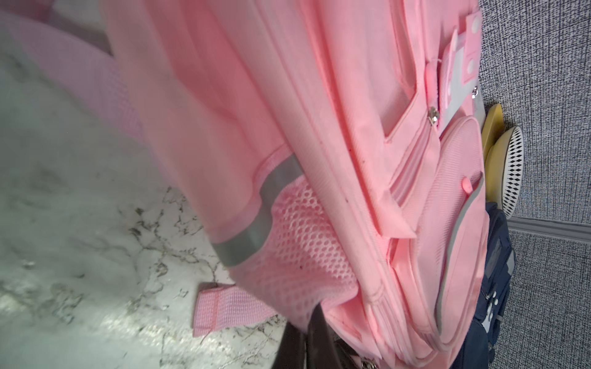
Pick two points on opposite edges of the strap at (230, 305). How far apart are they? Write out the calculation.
True size ~ 2.9 cm
Edges: (226, 285), (235, 326)
Size in the image = sqrt((235 - 226)**2 + (326 - 285)**2) = 42 px
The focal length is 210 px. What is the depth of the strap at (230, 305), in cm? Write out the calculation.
Distance = focal length * true size / size in the image = 210 * 2.9 / 42 = 14.5 cm
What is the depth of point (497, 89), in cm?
44.6
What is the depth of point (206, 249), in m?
0.127
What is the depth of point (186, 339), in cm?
12.5
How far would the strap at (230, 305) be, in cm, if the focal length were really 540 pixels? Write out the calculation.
Distance = focal length * true size / size in the image = 540 * 2.9 / 42 = 37.3 cm
